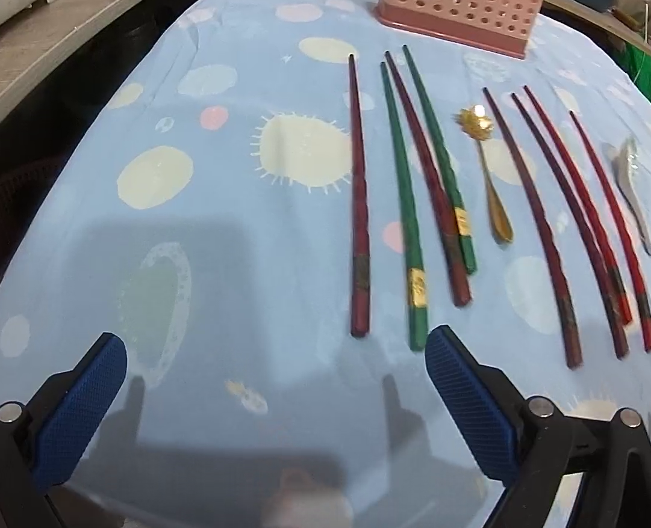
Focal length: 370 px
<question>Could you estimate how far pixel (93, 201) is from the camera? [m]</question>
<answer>0.185 m.</answer>
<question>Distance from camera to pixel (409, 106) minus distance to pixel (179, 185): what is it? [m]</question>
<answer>0.057 m.</answer>
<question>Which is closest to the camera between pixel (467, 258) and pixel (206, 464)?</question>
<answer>Pixel (206, 464).</answer>
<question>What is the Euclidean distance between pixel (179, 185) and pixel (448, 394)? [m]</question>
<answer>0.173 m.</answer>
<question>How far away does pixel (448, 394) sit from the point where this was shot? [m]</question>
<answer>0.106 m.</answer>
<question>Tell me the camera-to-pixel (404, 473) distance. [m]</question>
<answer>0.133 m.</answer>
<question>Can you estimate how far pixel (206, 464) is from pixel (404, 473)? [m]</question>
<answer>0.079 m.</answer>
